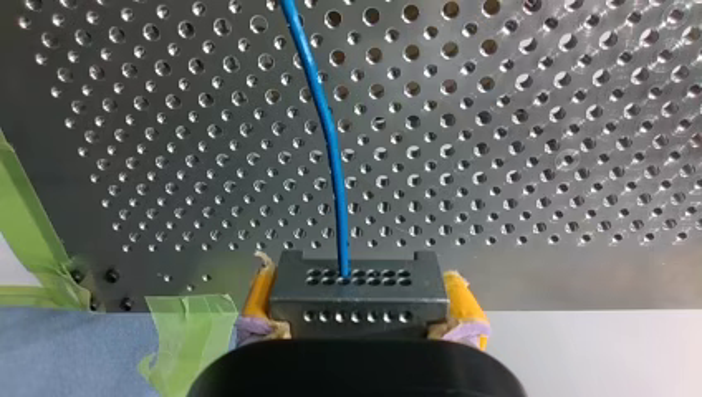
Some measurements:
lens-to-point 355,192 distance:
0.324 meters
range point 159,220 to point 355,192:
0.140 meters
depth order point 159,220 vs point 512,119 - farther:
point 159,220
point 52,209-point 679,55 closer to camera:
point 679,55
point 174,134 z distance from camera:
0.309 meters
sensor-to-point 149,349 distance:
0.494 meters
